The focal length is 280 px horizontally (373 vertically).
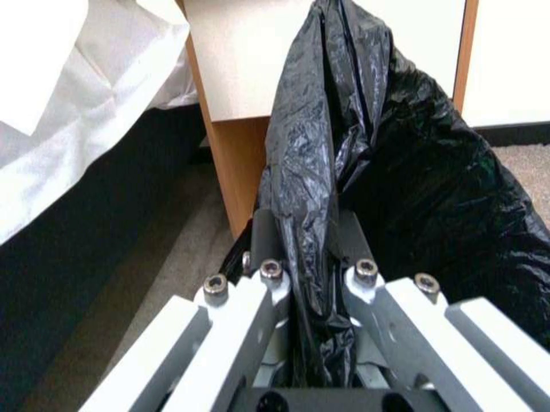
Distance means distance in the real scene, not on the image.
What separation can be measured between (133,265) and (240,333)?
0.738 meters

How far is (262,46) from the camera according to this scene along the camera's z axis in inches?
15.63

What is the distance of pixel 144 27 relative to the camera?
29.8 cm

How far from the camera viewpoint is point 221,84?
44.0cm

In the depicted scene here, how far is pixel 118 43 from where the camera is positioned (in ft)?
0.958

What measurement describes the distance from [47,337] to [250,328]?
361 mm

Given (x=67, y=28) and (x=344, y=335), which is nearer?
(x=344, y=335)

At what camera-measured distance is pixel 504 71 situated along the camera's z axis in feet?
2.173

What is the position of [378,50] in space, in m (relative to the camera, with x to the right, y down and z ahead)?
(0.048, -0.052, 0.124)

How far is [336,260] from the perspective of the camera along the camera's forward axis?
10.0 cm

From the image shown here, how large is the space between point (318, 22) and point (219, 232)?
0.642 m

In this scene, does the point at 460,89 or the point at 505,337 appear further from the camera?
the point at 460,89

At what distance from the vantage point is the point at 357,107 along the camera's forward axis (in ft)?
0.403

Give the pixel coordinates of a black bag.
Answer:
(435,188)

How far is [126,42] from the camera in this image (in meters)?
0.296

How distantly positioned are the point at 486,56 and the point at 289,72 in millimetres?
763

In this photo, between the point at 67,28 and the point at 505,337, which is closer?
the point at 505,337

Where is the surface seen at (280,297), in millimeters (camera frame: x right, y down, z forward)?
(3, 23, 92)
